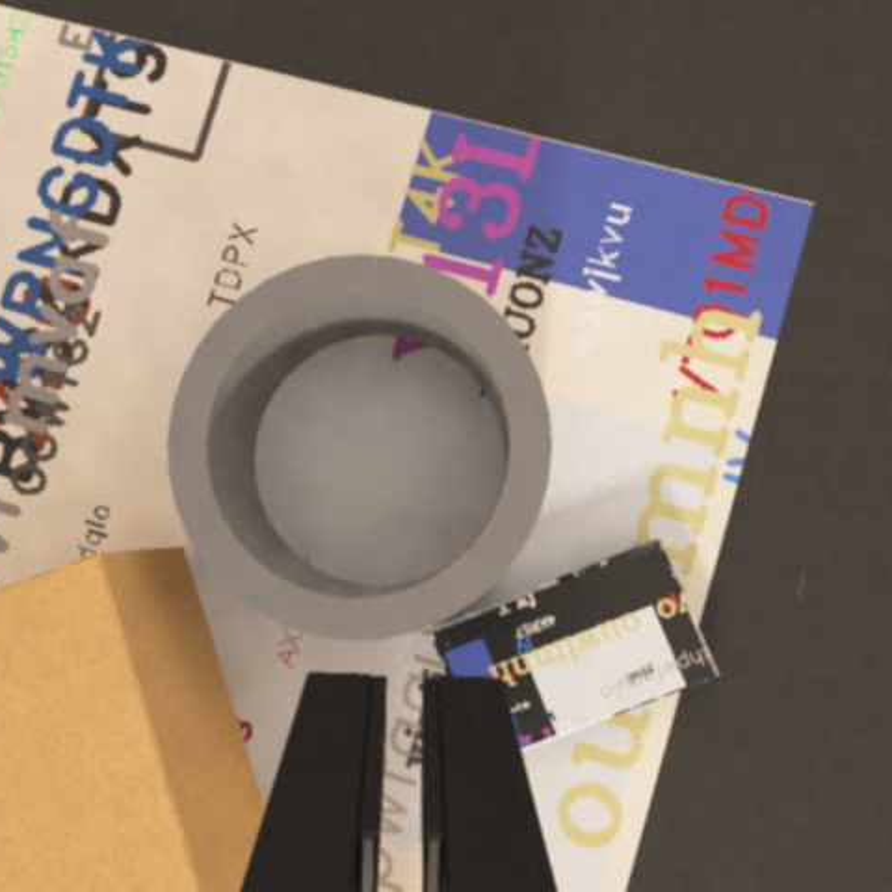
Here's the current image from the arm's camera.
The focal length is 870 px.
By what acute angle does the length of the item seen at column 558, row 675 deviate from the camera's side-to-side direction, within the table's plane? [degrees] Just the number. 22
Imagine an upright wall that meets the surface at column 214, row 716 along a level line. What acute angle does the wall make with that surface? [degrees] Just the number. 0
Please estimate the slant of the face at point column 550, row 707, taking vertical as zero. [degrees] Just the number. 90
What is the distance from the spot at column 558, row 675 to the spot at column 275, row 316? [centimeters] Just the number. 12.6
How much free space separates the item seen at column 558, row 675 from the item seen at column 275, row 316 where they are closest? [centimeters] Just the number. 0.4
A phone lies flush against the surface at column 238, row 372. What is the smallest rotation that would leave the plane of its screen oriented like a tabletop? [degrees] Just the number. 90
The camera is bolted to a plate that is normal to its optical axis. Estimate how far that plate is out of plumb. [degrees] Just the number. 84
